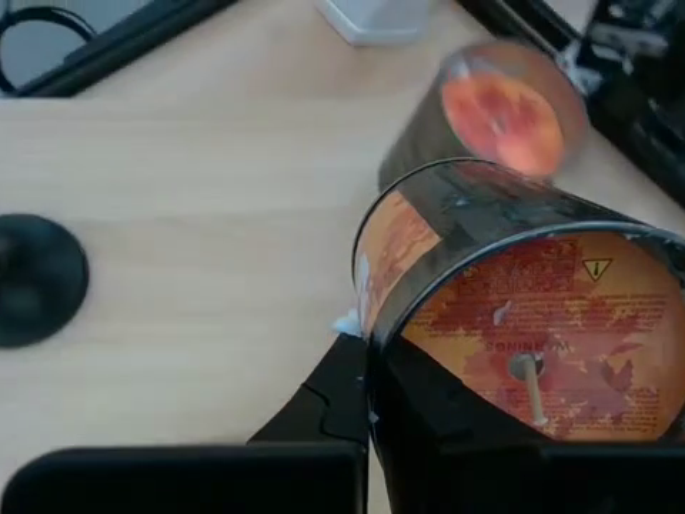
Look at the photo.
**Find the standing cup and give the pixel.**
(503, 117)

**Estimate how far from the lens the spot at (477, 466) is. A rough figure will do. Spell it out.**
five centimetres

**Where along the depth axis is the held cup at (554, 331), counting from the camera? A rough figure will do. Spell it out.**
twelve centimetres

